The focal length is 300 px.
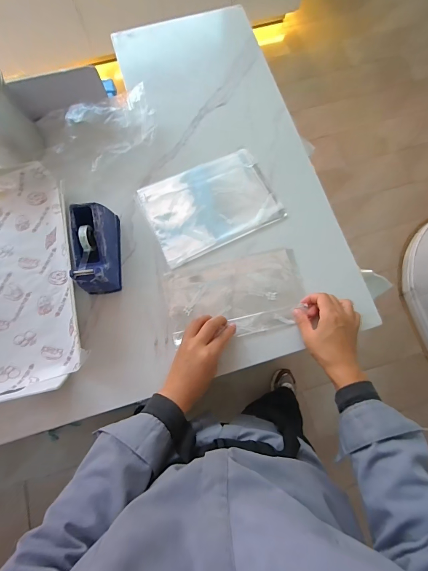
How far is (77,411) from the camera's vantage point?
45.0cm

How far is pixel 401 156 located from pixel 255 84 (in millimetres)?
1368

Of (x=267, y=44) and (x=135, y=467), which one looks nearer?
(x=135, y=467)

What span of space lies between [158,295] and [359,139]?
168.5 cm

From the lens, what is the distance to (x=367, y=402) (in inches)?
14.46

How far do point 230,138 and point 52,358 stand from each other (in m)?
0.513

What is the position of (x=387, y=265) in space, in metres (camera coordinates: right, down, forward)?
(0.889, -0.105, 1.520)

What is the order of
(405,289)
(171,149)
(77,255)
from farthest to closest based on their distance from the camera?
1. (405,289)
2. (171,149)
3. (77,255)

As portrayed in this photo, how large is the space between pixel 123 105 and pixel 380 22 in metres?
2.242

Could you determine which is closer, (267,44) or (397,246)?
(397,246)

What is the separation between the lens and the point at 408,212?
1.458m

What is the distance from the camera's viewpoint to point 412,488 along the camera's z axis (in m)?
0.312

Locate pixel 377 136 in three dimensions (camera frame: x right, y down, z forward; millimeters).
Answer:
(884, -806, 1601)

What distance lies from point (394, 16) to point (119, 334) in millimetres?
2576

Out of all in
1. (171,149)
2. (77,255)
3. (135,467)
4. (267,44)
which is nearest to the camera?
(135,467)

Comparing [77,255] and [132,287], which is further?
[132,287]

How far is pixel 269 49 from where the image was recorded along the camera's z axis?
1.934 metres

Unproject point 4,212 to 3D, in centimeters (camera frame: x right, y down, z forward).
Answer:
(-38.2, -13.3, 54.1)

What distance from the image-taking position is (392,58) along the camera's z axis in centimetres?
193.2

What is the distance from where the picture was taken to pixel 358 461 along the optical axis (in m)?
0.356

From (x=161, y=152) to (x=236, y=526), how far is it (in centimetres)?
57.1

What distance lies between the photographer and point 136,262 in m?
0.518

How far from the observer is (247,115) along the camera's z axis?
594 mm
